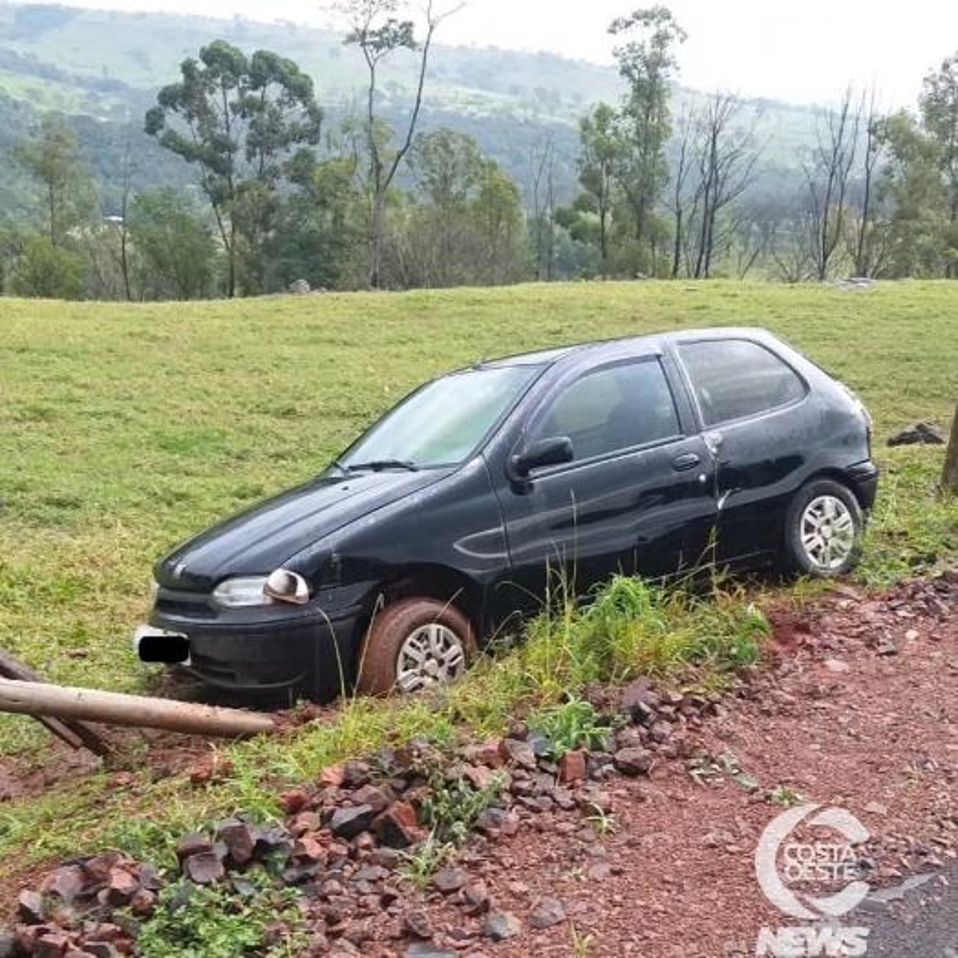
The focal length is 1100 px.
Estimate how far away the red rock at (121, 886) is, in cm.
290.2
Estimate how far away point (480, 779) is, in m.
3.38
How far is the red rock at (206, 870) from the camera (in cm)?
294.7
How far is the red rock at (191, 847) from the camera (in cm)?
302.7
